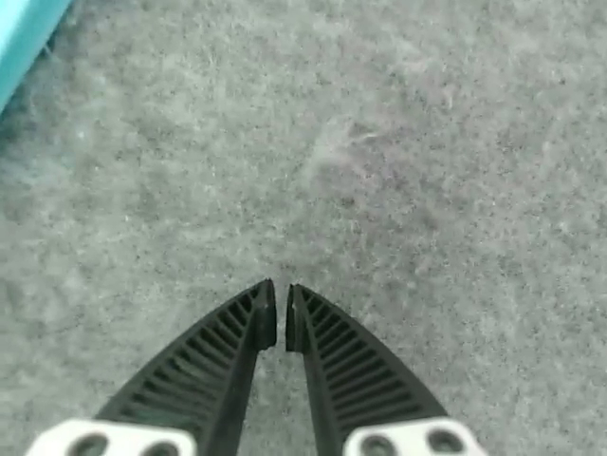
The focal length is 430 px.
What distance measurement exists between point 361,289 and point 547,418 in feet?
0.276

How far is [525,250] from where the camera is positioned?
0.169 m

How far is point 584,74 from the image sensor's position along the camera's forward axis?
18.9 cm

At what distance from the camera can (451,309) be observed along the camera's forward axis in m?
0.160

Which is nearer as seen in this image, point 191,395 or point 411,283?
point 191,395

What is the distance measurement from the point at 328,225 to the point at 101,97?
0.093 metres

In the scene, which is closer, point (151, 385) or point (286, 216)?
point (151, 385)

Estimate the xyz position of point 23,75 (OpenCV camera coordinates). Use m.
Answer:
(-0.100, -0.053, 0.147)

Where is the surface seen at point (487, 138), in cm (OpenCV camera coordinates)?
(7.2, -3.7, 17.5)

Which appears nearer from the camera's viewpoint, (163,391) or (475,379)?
(163,391)

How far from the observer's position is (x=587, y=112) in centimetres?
18.6

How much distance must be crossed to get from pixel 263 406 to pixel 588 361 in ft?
0.411

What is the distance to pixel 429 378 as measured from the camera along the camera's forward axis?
0.154 metres

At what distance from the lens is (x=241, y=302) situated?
12.0 cm

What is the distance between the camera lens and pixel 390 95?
0.171m

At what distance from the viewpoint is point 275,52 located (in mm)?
166

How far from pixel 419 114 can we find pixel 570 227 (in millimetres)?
77

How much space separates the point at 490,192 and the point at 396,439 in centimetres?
12.4

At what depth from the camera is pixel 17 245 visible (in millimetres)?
139

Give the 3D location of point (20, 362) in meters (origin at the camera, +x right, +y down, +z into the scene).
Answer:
(-0.091, 0.042, 0.133)

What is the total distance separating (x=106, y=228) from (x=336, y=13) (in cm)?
12.0
